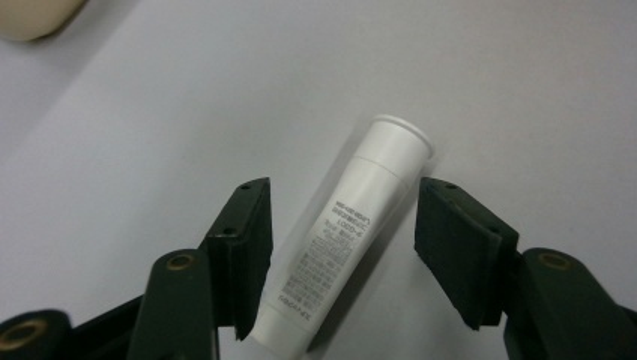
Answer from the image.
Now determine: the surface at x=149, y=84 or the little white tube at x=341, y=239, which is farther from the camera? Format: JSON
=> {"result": "surface at x=149, y=84"}
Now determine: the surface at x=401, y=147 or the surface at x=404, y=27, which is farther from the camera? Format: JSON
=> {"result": "surface at x=404, y=27"}
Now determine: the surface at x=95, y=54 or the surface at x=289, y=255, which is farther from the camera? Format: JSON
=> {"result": "surface at x=95, y=54"}
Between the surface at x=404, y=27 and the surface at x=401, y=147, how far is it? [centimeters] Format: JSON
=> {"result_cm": 7.7}
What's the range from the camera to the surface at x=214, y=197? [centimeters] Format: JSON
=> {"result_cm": 14.2}
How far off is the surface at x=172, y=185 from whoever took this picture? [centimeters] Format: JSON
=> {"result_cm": 14.7}
